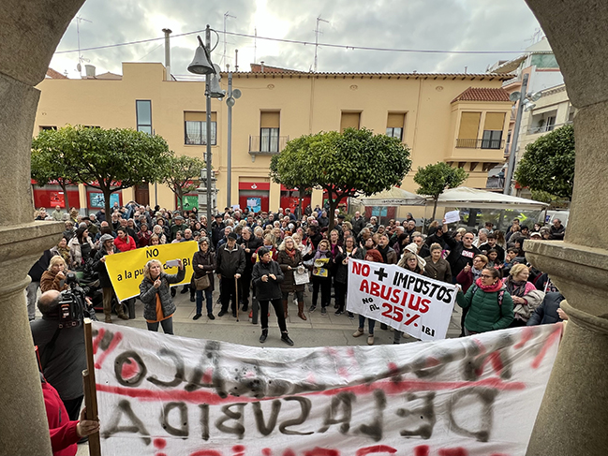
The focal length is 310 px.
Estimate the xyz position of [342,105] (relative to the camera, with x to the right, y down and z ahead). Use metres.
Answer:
(2.91, -9.38, 23.39)

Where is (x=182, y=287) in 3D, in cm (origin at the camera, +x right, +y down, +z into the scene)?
(-305, 149, 752)

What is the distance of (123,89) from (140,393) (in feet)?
88.0

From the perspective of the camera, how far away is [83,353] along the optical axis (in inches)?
113

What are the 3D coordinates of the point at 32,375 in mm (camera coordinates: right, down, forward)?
(-1463, 796, 1594)

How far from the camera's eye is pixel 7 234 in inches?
52.6

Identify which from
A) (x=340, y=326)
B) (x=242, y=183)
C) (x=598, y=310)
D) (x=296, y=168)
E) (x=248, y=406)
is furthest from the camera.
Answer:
(x=242, y=183)

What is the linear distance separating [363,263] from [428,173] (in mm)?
13708

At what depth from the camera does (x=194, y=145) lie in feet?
75.9

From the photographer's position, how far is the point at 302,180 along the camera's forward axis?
12.2 m

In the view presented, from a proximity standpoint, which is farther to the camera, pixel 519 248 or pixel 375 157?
pixel 375 157

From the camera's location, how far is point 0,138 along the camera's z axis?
1.38 m

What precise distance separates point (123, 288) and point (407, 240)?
6290 millimetres

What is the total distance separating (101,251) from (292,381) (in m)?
5.01

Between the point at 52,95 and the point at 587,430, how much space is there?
31371mm

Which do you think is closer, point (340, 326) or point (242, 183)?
point (340, 326)

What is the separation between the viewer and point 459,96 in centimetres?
2249

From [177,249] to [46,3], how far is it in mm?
5379

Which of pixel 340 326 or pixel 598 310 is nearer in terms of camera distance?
pixel 598 310

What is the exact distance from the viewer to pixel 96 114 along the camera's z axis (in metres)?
22.9

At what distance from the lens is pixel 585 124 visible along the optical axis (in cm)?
142

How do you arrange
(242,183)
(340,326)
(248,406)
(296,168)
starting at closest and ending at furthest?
(248,406) < (340,326) < (296,168) < (242,183)

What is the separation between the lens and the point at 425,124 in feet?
77.3
